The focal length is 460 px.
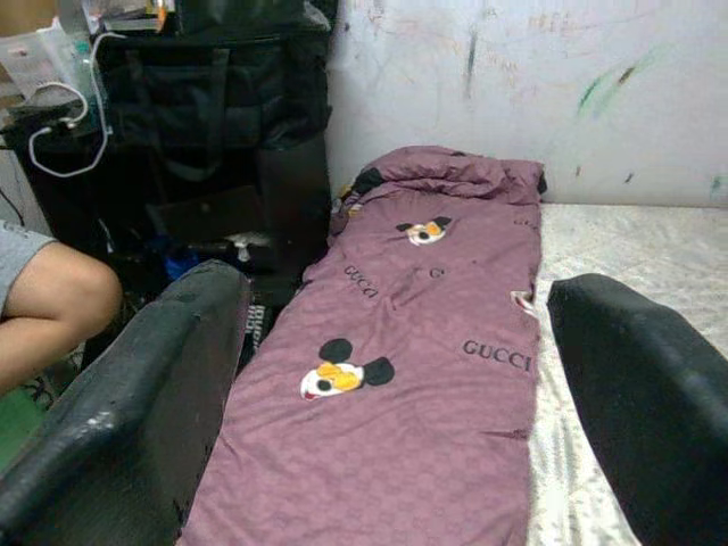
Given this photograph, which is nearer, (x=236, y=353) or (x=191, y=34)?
(x=236, y=353)

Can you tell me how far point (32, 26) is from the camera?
1.210 m

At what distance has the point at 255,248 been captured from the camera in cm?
112.4

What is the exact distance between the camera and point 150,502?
0.062 m

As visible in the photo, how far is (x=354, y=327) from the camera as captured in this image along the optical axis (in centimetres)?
77.6

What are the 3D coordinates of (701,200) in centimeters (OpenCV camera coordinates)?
(81.3, -16.4, 112.1)

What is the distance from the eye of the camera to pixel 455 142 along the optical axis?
3.993 ft

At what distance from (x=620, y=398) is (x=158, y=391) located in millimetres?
71

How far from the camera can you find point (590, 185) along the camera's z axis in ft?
3.849

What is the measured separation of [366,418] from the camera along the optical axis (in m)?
0.604

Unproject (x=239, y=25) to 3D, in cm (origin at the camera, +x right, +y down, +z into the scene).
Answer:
(-25.0, -48.2, 91.8)

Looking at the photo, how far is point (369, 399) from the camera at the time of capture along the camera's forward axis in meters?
0.632

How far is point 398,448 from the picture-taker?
55.9 centimetres

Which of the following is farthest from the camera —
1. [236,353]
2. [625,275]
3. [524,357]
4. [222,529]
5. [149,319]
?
[625,275]

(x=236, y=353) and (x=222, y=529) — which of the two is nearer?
(x=236, y=353)

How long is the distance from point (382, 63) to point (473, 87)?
0.781 ft

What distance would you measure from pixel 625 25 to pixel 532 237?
1.668ft

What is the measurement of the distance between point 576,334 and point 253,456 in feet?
1.807

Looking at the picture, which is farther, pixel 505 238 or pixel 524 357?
pixel 505 238

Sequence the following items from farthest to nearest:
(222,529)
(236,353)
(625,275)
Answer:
(625,275), (222,529), (236,353)

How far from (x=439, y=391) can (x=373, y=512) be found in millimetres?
192

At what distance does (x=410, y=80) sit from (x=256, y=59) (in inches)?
17.85

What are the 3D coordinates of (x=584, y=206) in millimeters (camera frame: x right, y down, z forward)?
(553, -157, 1169)
